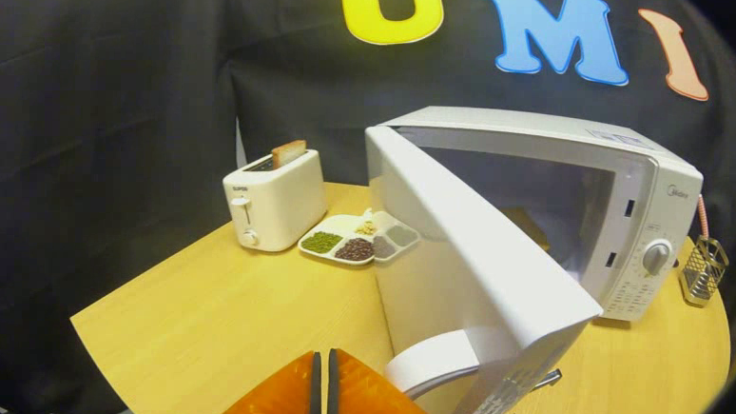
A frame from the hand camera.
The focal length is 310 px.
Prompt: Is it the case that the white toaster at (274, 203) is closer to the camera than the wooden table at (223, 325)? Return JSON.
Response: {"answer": false}

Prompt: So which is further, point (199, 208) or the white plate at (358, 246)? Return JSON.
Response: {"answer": "point (199, 208)"}

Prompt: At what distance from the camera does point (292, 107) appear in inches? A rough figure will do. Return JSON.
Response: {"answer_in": 36}

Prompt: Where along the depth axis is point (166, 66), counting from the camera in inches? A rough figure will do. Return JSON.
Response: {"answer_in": 29}

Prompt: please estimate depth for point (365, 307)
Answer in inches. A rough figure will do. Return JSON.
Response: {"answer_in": 16}

